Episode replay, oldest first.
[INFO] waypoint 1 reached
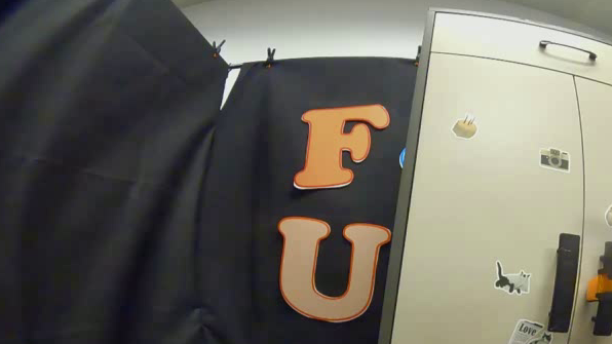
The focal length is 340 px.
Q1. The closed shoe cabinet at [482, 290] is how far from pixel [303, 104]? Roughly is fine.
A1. 87 cm

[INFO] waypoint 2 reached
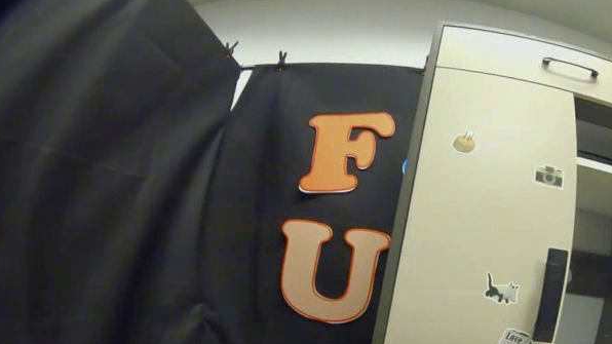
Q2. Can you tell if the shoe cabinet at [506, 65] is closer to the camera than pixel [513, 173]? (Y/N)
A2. N

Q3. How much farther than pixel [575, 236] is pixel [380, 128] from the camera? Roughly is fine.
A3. 41 cm

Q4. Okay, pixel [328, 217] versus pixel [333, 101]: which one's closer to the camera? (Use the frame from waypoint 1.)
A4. Pixel [328, 217]

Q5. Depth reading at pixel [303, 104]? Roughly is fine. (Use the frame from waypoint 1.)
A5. 108 cm

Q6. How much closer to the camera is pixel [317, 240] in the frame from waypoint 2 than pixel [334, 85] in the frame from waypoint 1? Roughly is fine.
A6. 16 cm

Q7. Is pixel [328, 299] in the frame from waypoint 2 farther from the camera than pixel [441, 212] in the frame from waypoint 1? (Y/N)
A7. Y

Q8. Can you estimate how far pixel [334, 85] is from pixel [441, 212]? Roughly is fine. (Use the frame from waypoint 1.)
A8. 78 cm

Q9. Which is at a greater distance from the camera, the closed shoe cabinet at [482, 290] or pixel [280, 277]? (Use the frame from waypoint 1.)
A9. Pixel [280, 277]

